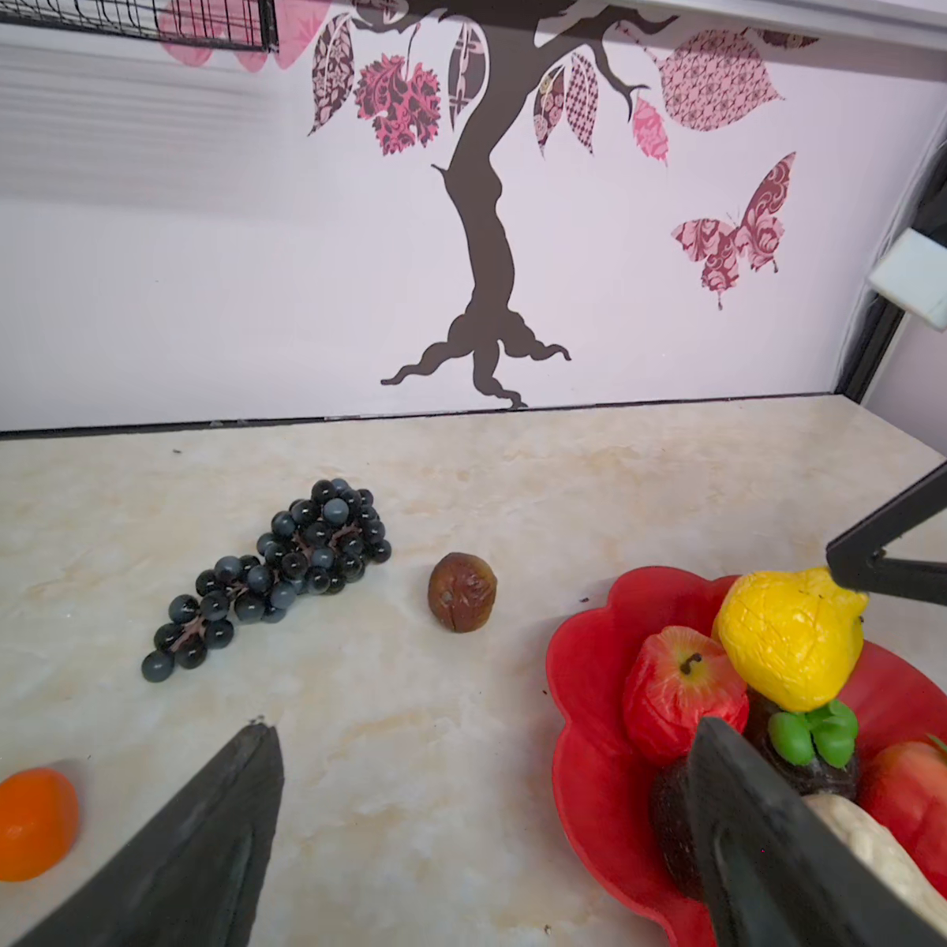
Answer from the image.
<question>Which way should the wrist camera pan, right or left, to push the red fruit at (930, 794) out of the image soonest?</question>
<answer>left</answer>
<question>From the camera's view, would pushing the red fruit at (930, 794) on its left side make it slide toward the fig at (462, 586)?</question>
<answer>no</answer>
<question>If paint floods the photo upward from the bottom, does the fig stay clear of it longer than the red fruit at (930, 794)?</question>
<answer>yes</answer>
